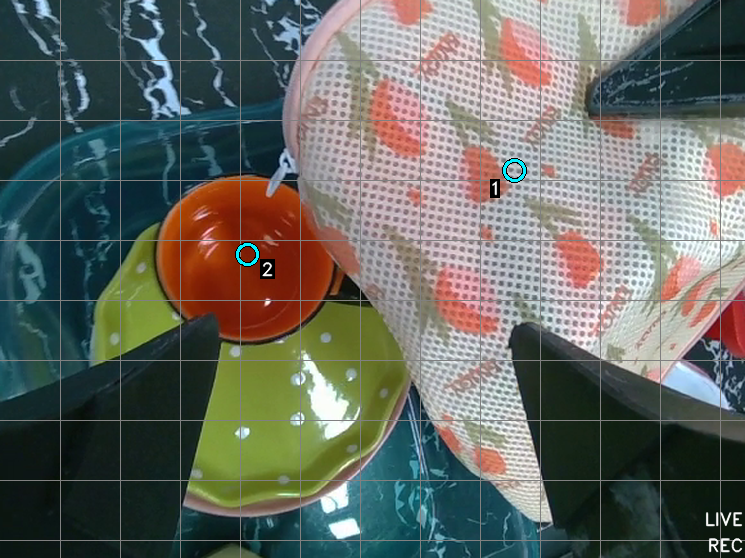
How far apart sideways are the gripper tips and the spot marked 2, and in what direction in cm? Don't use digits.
Left by eight centimetres.

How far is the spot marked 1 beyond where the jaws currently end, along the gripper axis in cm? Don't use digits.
Seven centimetres.

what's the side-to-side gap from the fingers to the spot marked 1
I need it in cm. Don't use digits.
Right by six centimetres.

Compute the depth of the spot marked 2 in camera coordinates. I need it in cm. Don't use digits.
Thirty-two centimetres.

